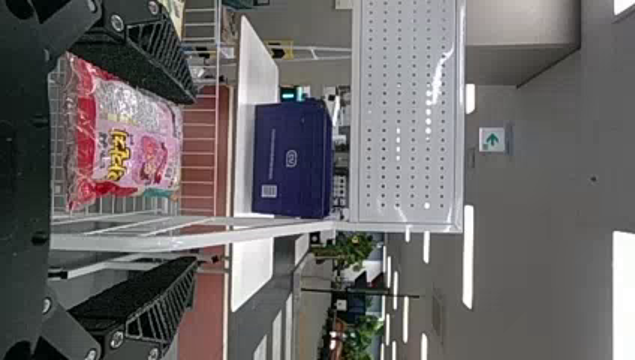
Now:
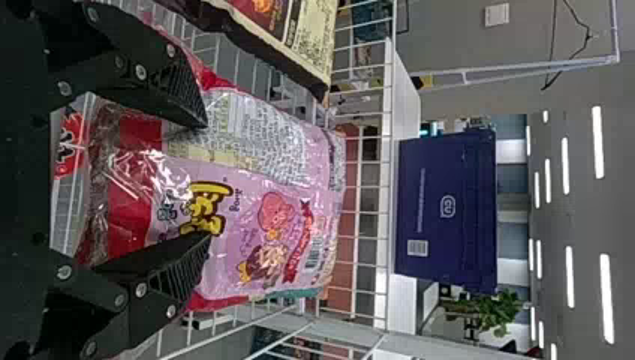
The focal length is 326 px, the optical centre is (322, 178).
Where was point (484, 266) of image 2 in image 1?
[315, 200]
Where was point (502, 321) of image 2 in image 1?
[359, 259]
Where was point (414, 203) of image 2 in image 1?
[266, 156]
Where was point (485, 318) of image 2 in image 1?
[347, 258]
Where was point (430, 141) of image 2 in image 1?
[279, 107]
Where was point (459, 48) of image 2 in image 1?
[314, 25]
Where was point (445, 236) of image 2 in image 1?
[289, 181]
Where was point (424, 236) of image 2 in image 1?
[274, 181]
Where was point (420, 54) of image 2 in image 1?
[282, 24]
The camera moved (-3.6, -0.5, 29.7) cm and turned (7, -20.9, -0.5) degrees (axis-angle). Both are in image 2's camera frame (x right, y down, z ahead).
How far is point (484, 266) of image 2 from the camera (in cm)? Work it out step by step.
Same point in image 1: (315, 200)
Lens distortion: small
With the camera's turn undone = (315, 200) rotated by (-7, 20.9, 0.5) degrees = (439, 244)
Shift in x = 439 - 484 = -45 px
Pixels from centre = 439 - 322 = 117 px
Depth = (focal length * move right - pixels from centre * move ahead) / shift = (326 * (-3.6) - 117 * 29.7) / (-45) = (-1173.6 - 3474.9) / (-45) = -4648.5 / (-45) = 103.3 cm
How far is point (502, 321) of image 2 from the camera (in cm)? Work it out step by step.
Same point in image 1: (359, 259)
Lens distortion: small
With the camera's turn undone = (359, 259) rotated by (-7, 20.9, 0.5) degrees = (495, 317)
Shift in x = 495 - 502 = -7 px, too small to triangulate
Estimated depth: about 748.9 cm
